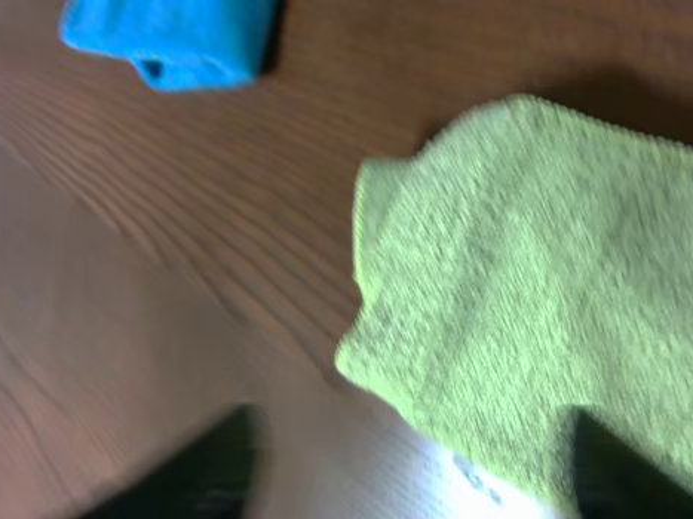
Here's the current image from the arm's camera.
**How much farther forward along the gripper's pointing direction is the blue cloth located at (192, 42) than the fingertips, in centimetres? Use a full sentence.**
The forward offset of the blue cloth located at (192, 42) from the gripper's fingertips along the tool axis is 21.0 centimetres.

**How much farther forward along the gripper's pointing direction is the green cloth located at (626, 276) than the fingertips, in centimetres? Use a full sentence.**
The forward offset of the green cloth located at (626, 276) from the gripper's fingertips along the tool axis is 5.3 centimetres.

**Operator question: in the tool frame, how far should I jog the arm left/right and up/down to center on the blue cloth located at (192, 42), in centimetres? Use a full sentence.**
To line the gripper up with the blue cloth located at (192, 42) in its own frame, it should move 11.6 centimetres to the left and 7.3 centimetres up.

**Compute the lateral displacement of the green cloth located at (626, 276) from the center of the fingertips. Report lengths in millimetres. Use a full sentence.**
The arm's lateral step to align the jaws with the green cloth located at (626, 276) is 63 millimetres to the right.

